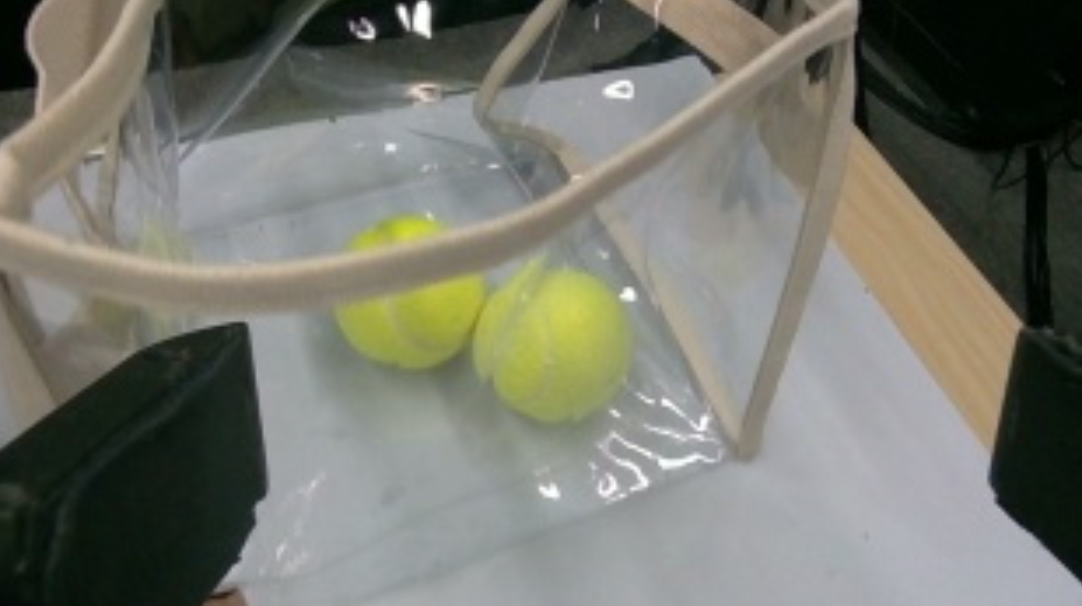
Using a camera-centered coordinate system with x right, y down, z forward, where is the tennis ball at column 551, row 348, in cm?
[-0.4, 1.8, 30.0]
